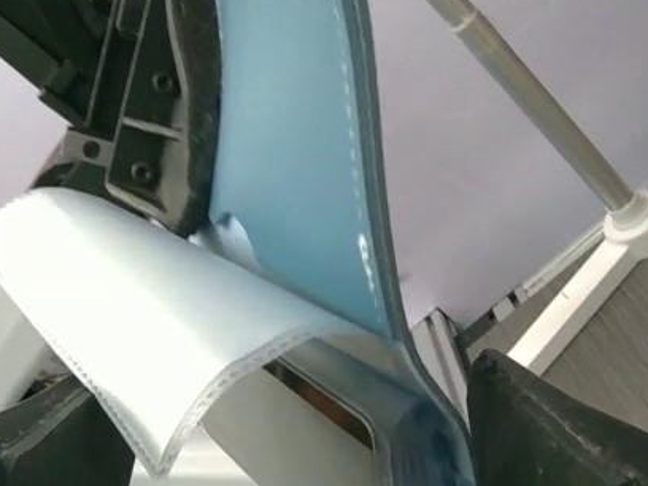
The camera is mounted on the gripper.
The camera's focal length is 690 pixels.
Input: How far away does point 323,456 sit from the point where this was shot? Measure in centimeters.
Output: 13.2
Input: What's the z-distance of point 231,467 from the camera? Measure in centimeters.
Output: 44.9
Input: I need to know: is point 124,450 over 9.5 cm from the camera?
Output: yes
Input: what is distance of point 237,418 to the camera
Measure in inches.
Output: 5.8
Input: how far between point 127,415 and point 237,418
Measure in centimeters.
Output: 4.2
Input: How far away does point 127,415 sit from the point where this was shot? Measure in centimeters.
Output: 10.9
